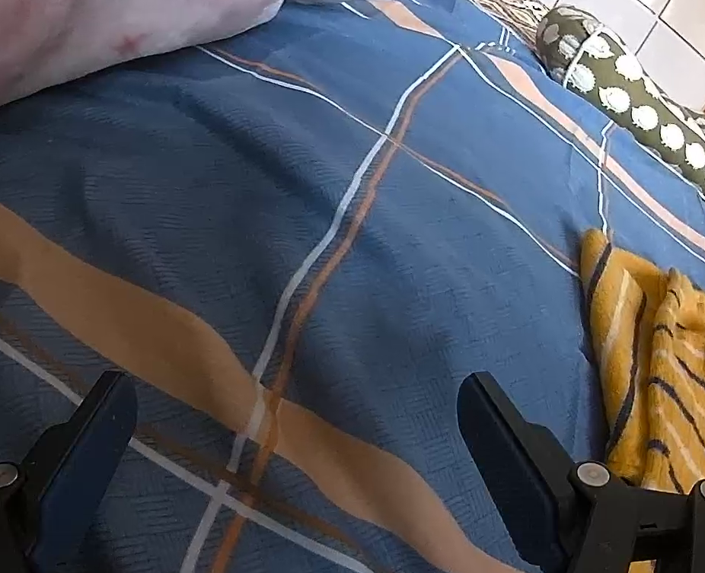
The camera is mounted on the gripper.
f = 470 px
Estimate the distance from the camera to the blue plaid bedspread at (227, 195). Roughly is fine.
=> Approx. 7 inches
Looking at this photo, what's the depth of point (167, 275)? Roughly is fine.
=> Approx. 6 inches
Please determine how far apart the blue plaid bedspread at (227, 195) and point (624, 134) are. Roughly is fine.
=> Approx. 21 inches
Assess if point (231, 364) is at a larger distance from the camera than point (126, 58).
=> No
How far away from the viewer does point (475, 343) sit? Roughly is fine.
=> Approx. 8 inches
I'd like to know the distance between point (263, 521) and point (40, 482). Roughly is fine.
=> Approx. 3 inches
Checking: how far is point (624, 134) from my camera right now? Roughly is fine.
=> Approx. 20 inches
